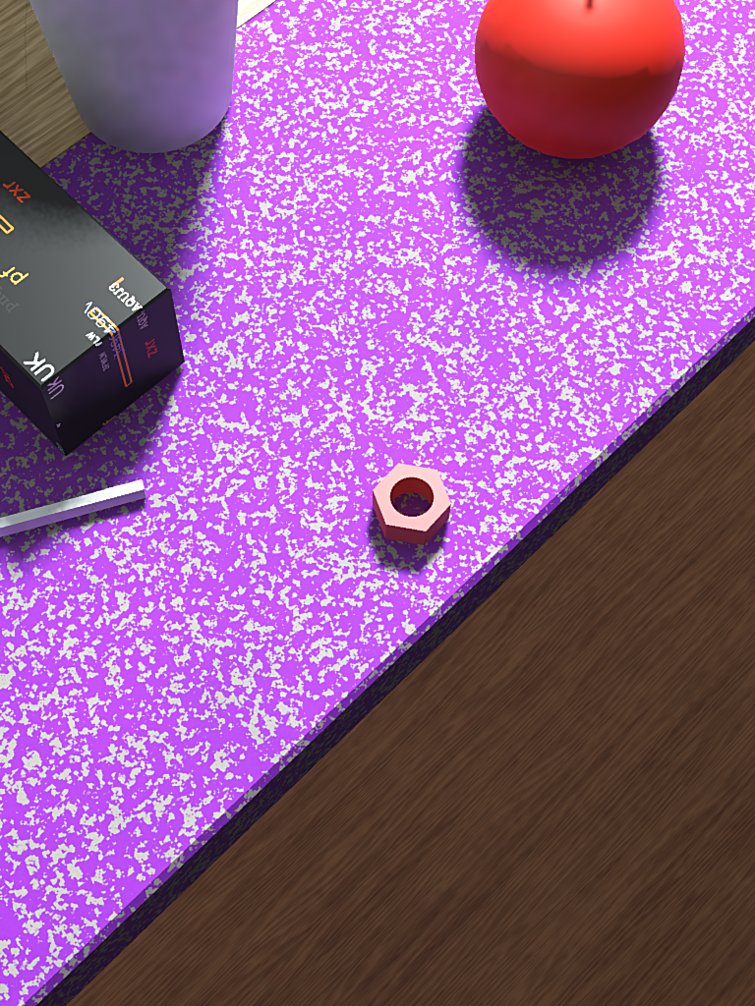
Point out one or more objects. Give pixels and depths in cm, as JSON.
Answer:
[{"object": "nut", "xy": [420, 485], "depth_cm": 44.6}]

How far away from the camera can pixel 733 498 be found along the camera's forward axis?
1191 mm

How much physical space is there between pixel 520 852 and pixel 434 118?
2.229 ft

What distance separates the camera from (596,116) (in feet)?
1.516

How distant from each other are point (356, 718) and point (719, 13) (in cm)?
26.9

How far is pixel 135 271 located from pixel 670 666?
2.548 feet

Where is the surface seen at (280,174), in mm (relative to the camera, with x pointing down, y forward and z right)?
(-104, 497, -31)

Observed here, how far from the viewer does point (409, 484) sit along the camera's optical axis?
446 mm

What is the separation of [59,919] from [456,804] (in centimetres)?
71.0

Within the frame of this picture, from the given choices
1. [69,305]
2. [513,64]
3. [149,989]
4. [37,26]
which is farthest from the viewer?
[149,989]

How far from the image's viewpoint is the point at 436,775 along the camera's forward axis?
3.600ft

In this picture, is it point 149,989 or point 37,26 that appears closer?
point 37,26

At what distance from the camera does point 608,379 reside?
1.534 ft

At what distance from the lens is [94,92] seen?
47.1cm

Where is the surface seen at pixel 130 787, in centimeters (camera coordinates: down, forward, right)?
(7.5, 41.4, -6.5)

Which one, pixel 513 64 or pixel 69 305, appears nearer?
pixel 69 305

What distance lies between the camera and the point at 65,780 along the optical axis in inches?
16.31

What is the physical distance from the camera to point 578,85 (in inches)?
17.93
